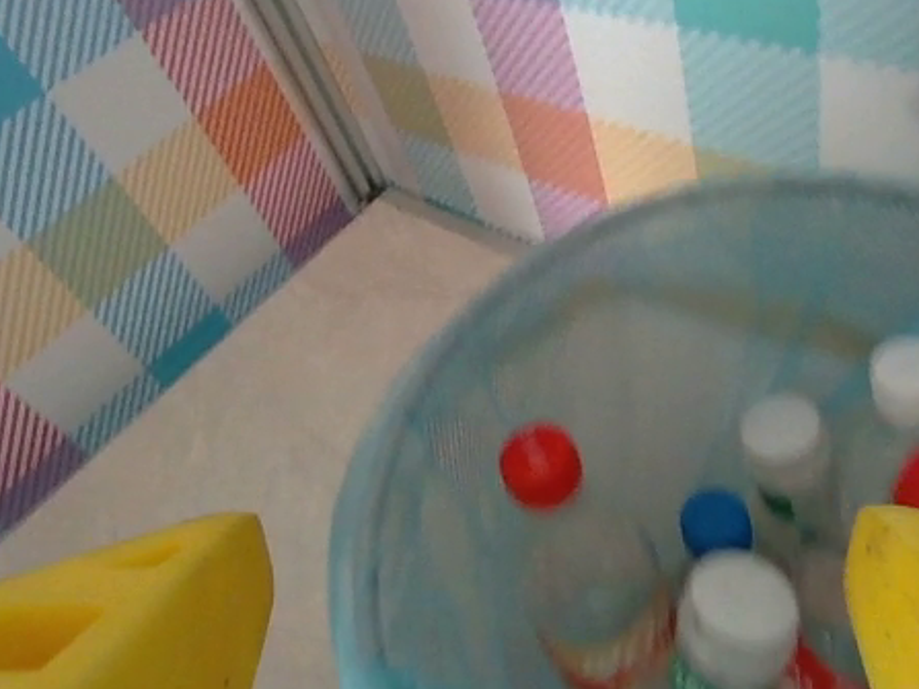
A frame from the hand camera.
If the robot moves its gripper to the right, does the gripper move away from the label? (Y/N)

N

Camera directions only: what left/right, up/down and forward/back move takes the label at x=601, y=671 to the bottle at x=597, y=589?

Left: 0.3 cm, up: 4.1 cm and back: 1.5 cm

